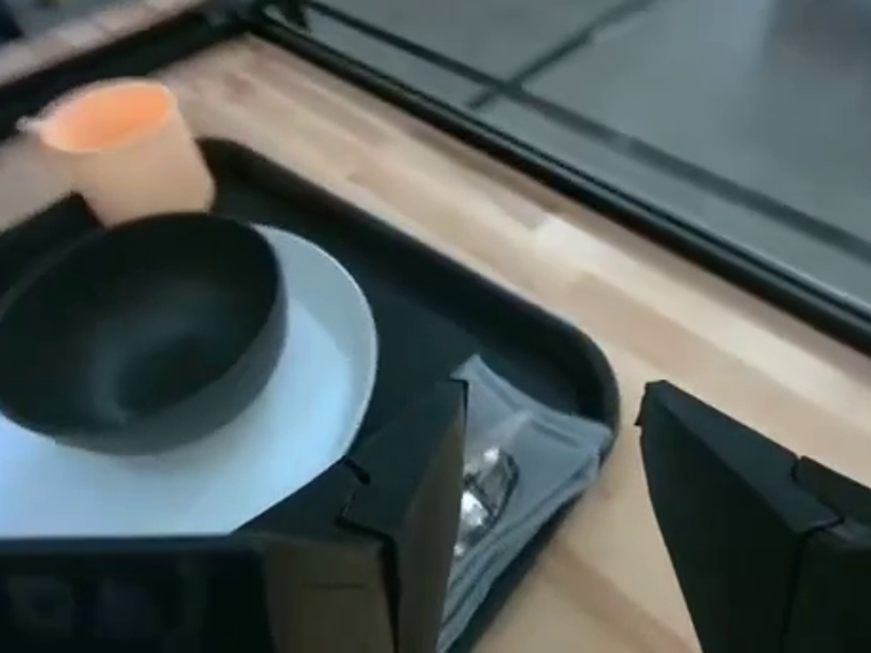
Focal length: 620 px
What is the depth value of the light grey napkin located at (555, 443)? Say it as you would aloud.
thirty-two centimetres
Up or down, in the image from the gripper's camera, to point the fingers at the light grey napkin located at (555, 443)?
down
